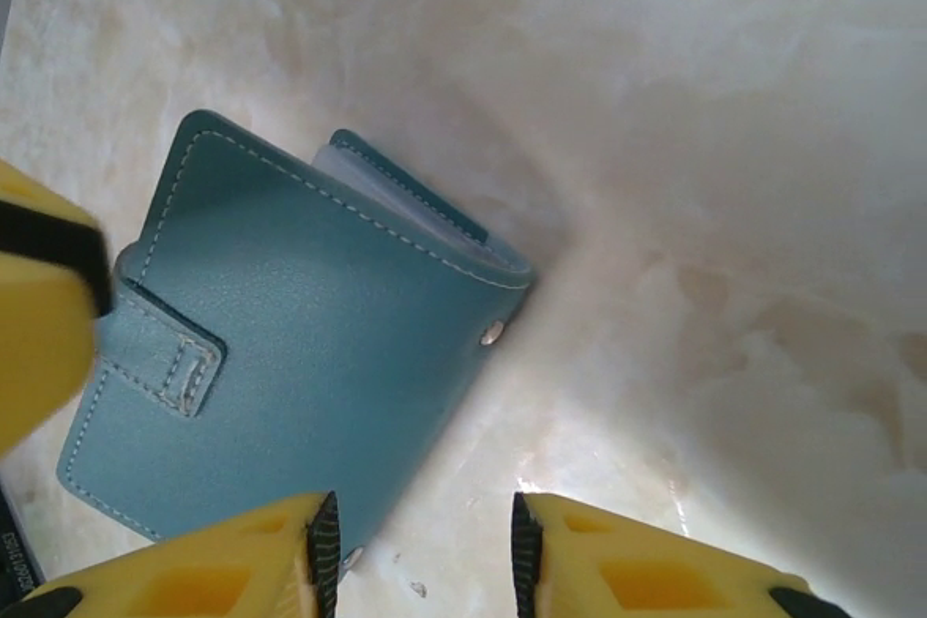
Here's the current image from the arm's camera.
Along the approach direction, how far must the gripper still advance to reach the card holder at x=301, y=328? 1.8 inches
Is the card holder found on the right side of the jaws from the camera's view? no
